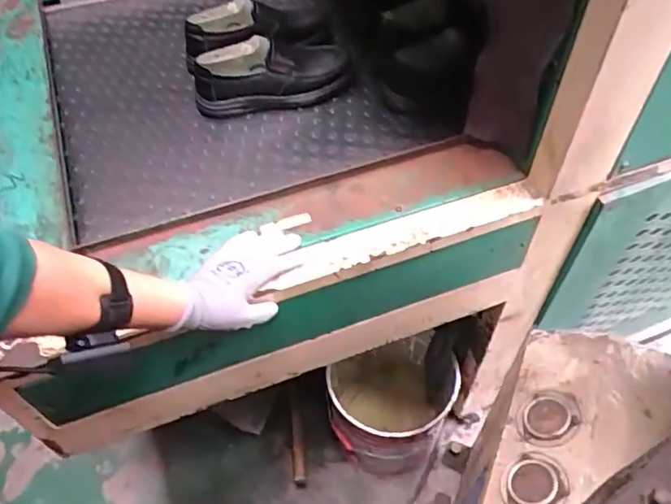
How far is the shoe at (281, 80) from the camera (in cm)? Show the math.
Edge pixels: (194, 82), (348, 61)
Actual span parallel to the image plane ≈ 26.8 cm
Span in the image = sqrt((348 - 194)^2 + (82 - 61)^2) = 155 px
Focal length ≈ 560 px
Distance = focal length * actual span / span in the image = 560 * 26.8 / 155 = 96.8 cm
